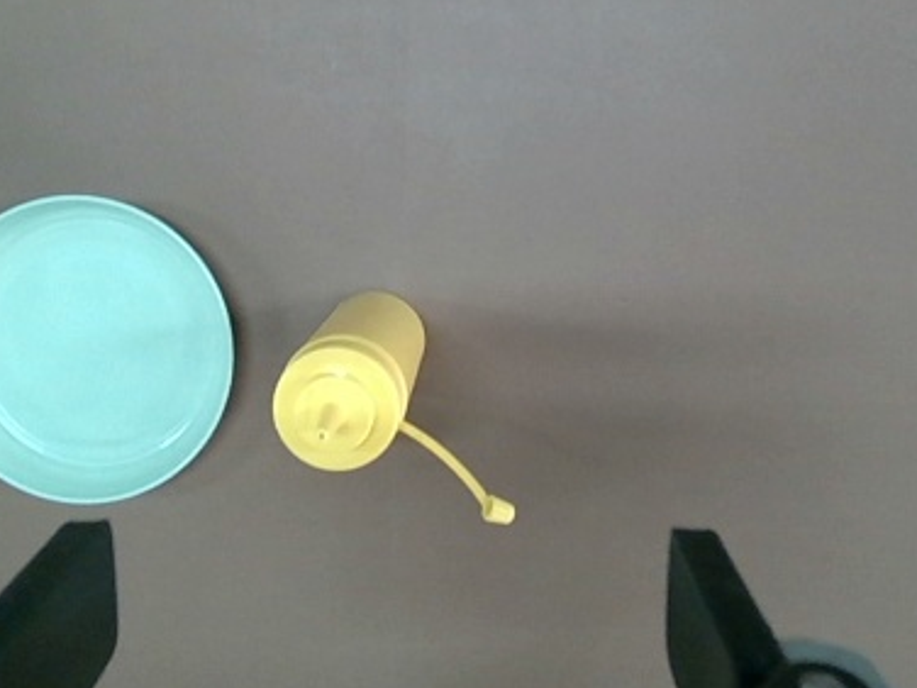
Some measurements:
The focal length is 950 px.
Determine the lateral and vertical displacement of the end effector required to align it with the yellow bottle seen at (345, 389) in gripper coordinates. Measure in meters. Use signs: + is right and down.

-0.041, 0.057

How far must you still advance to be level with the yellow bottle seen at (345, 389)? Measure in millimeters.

275

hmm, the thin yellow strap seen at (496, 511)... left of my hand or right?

right

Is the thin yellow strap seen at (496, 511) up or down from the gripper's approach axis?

down

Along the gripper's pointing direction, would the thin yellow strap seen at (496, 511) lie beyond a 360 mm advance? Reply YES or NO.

NO.

